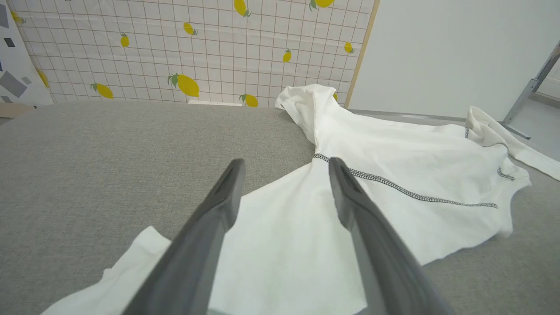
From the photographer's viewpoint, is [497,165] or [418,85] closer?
[497,165]

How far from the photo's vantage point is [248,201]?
0.212 meters

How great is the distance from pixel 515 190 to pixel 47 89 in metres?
1.396

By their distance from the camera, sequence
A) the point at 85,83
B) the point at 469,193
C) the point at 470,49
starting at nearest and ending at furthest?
the point at 469,193
the point at 85,83
the point at 470,49

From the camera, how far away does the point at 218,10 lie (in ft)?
2.358

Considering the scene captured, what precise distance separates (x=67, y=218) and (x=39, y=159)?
121 millimetres

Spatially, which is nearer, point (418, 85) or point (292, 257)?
point (292, 257)

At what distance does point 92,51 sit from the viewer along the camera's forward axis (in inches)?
29.69

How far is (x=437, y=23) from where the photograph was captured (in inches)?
36.83

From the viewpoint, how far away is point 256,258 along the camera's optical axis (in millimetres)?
174

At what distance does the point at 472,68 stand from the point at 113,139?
1523 mm

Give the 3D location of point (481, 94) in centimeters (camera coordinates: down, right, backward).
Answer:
(-32.2, 114.9, -116.6)

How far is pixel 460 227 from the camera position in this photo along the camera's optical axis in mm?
209

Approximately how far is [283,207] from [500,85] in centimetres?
160.7

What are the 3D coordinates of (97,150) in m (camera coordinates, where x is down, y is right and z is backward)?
(-0.001, -0.223, -0.257)

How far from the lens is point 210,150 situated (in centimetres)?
27.5

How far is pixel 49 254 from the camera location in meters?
0.156

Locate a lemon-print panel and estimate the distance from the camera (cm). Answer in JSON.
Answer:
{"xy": [175, 43], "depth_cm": 76.7}
